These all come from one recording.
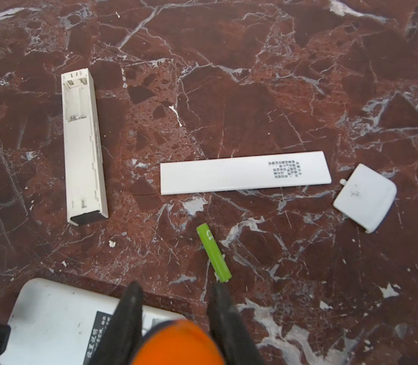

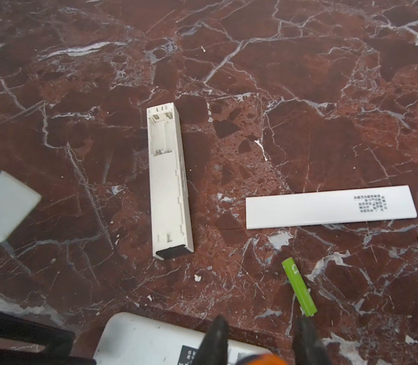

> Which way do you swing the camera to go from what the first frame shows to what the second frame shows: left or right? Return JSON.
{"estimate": "left"}
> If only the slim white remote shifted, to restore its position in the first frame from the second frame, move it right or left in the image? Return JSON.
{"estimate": "left"}
